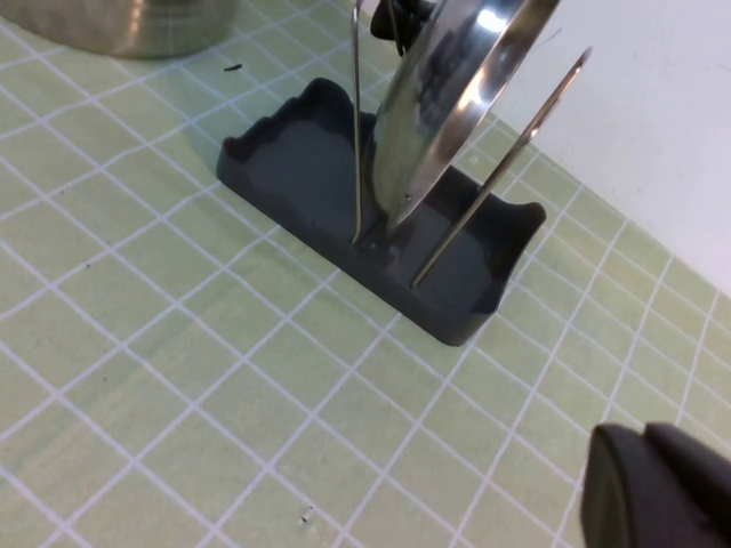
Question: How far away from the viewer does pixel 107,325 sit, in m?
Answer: Its depth is about 0.359 m.

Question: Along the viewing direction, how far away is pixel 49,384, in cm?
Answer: I'd say 33.1 cm.

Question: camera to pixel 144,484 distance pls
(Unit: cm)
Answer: I'd say 32.0 cm.

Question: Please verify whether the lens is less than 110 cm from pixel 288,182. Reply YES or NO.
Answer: YES

